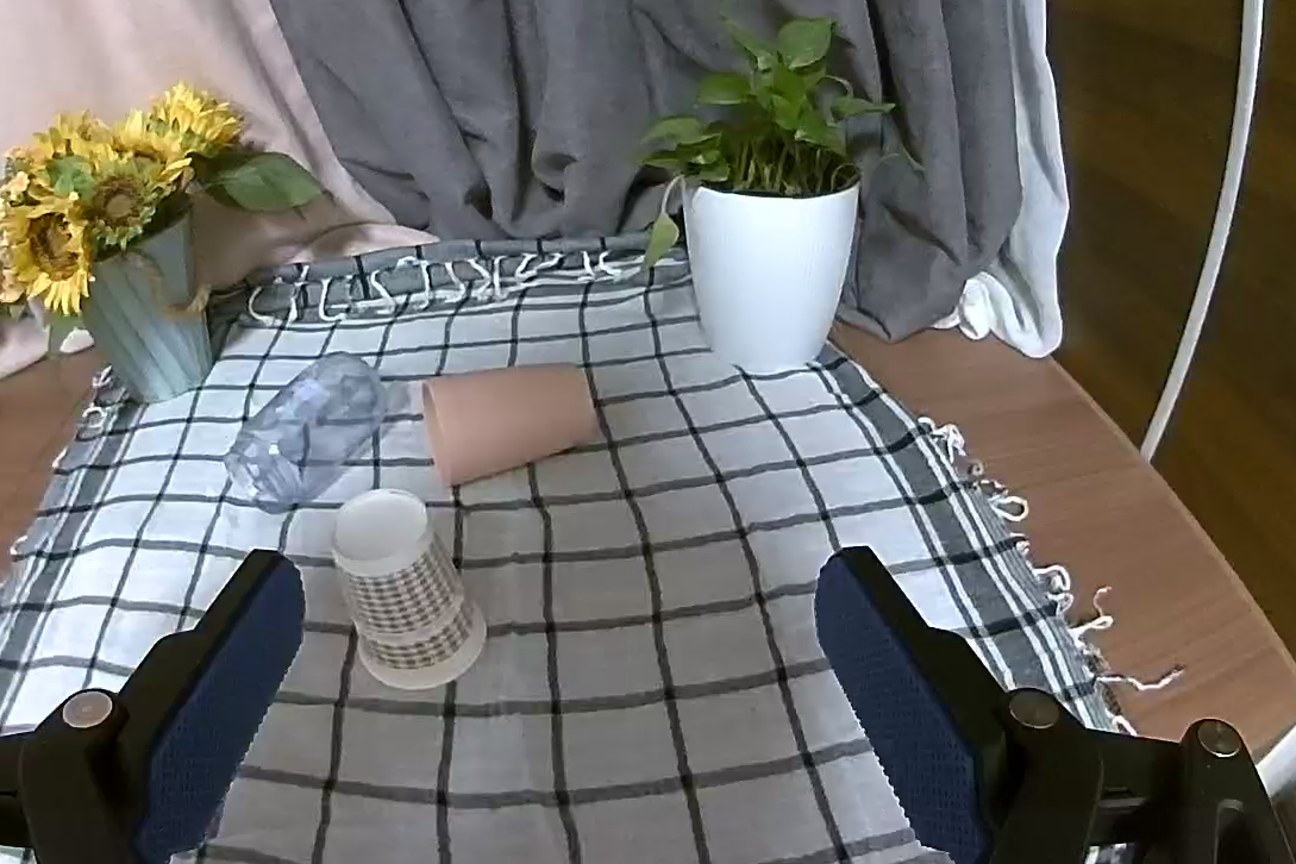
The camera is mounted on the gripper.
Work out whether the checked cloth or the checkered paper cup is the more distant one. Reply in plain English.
the checkered paper cup
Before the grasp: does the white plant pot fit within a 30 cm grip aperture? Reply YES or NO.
YES
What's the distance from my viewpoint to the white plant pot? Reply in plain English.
Its depth is about 52.8 cm.
